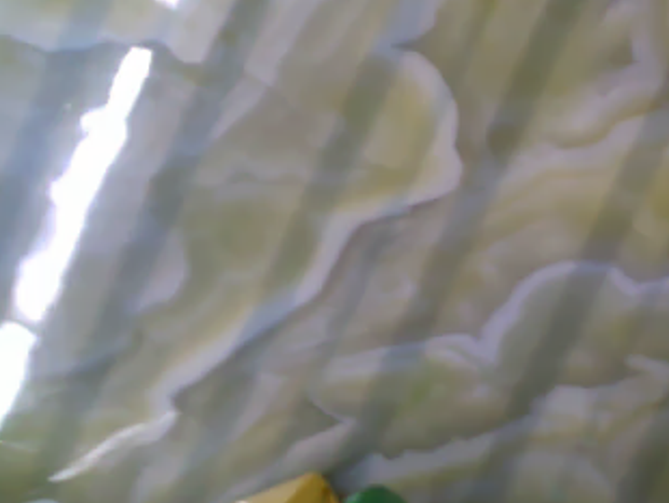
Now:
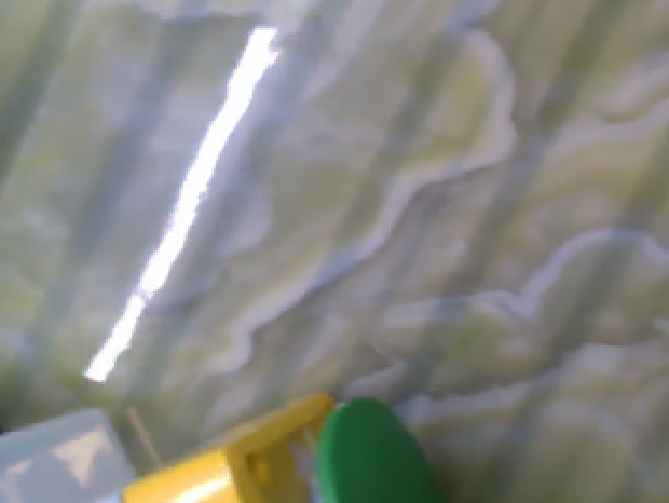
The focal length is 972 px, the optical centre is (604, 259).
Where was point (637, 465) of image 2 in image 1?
out of view
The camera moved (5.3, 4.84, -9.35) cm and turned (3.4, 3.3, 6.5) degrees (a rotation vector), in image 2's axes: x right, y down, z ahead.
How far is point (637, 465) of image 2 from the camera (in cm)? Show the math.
In image 1: out of view, so can't triangulate
Estimated depth ~ 38.3 cm
